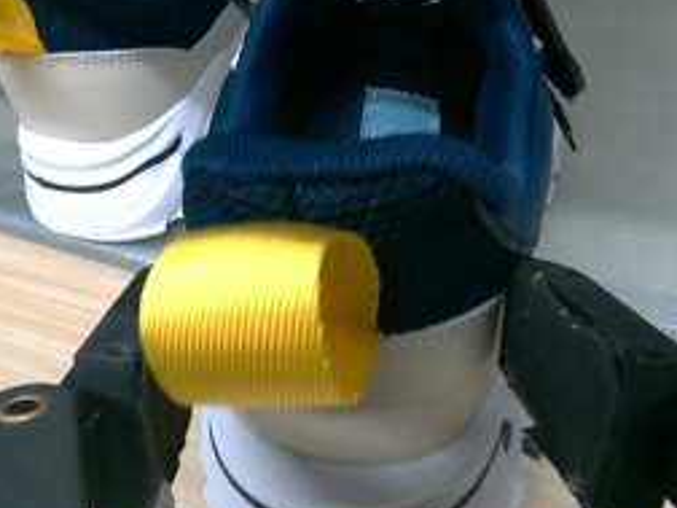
### Work out how far the spot at pixel (635,68) is from the camera's viewpoint. Answer in centimetres.
Approximately 22.9 cm

### Checking: how far is the spot at pixel (146,415) from my camera right now? Answer in centimetres.
Approximately 7.0 cm

### Of the two, the spot at pixel (17,404) and the spot at pixel (81,221), which one is farther back?
The spot at pixel (81,221)

### Not the pixel distance, the real one: how far is the spot at pixel (76,436) from the spot at pixel (312,463)? Answer in centimetres.
Approximately 4.9 cm

